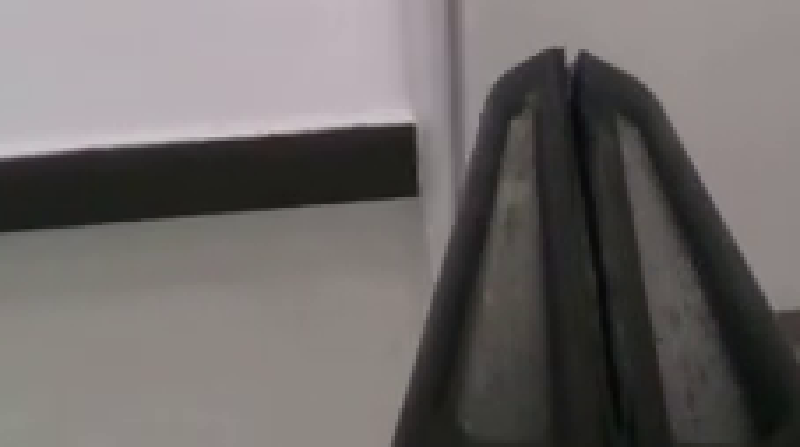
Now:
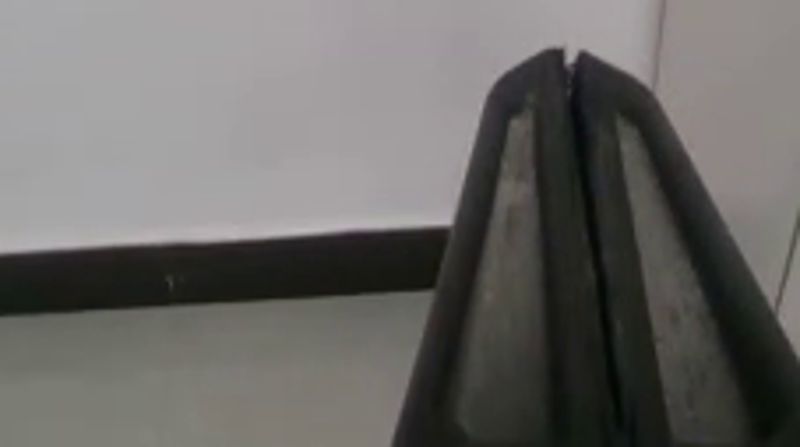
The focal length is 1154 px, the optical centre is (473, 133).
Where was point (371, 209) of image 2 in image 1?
[97, 122]
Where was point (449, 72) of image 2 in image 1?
out of view
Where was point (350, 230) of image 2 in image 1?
[77, 148]
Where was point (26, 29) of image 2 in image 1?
out of view
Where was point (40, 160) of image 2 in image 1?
out of view
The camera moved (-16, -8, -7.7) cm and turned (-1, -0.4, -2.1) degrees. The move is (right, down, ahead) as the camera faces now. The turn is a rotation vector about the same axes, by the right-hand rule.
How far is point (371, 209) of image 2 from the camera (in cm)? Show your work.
In image 1: (97, 122)
Lens distortion: small
Corrected for the turn = (97, 122) rotated by (1, 0.4, 2.1) degrees = (107, 88)
Parallax in x = 107 - 371 = -264 px
Pixels from centre = 107 - 473 = -366 px
Depth = (focal length * move right - pixels from centre * move ahead) / parallax = (1154 * (-16) - (-366) * (-7.7)) / (-264) = (-18464 - 2818.2) / (-264) = -21282.2 / (-264) = 80.6 cm
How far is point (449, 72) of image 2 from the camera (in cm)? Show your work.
In image 1: out of view, so can't triangulate
Depth by eye: about 73.8 cm
